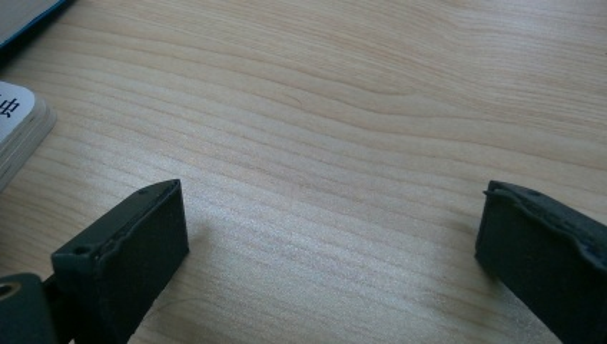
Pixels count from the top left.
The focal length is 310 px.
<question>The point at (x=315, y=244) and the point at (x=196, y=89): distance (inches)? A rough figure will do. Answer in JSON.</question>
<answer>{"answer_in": 3}</answer>
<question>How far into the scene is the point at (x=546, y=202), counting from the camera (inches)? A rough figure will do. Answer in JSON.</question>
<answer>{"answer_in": 3}</answer>
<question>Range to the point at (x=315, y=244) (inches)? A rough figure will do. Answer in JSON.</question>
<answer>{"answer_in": 4}</answer>
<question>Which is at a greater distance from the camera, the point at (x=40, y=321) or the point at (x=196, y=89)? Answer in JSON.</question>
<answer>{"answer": "point at (x=196, y=89)"}</answer>
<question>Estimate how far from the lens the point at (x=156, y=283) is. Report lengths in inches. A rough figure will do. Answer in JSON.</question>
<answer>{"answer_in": 3}</answer>
